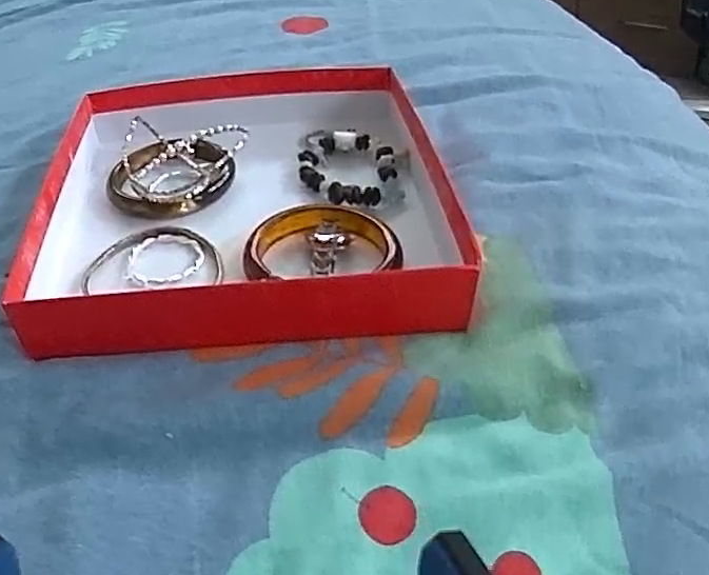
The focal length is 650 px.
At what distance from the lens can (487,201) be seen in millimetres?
346

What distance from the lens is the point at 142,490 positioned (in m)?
0.22

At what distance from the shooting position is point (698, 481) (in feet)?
0.73

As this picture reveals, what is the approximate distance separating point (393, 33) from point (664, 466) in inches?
17.00

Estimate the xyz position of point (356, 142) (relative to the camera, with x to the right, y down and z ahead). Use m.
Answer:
(0.003, -0.088, 0.391)

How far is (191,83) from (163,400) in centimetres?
23.3

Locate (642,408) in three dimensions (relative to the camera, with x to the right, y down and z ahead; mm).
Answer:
(122, 45, 248)

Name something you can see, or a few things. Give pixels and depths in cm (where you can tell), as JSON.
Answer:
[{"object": "charm", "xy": [323, 248], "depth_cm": 31.8}, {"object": "red box", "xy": [237, 321], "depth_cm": 26.4}, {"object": "dark bead bracelet", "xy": [352, 170]}, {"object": "silver chain", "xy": [168, 182]}]

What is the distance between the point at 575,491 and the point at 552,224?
15.4 cm

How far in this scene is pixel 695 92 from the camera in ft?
5.48

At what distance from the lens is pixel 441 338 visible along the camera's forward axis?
0.28m

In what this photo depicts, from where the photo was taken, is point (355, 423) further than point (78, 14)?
No

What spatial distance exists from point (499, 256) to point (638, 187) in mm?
123

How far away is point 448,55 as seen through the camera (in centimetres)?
49.8

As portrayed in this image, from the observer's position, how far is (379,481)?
0.23 m

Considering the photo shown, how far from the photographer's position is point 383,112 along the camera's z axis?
0.42 metres

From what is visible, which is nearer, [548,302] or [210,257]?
[548,302]

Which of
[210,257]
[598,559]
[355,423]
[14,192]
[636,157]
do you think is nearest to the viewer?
[598,559]
